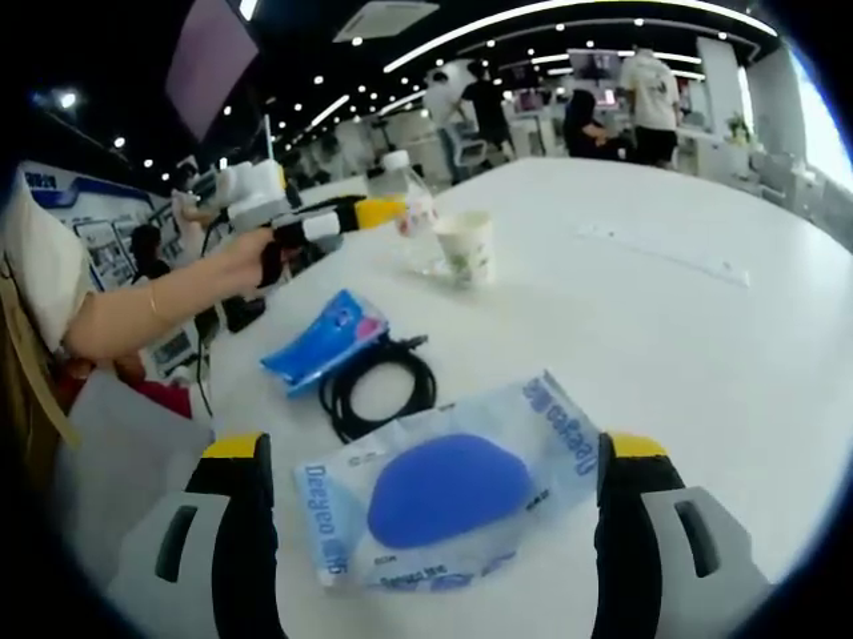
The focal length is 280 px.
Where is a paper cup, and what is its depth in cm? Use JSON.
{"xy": [467, 238], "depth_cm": 29.9}
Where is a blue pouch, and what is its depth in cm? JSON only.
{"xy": [351, 325], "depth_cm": 30.5}
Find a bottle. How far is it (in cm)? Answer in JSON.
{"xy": [401, 185], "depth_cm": 33.2}
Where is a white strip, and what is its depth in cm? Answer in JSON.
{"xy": [341, 100], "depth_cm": 367.1}
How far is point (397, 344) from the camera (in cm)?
28.0
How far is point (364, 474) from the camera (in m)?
0.18
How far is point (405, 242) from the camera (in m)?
0.37
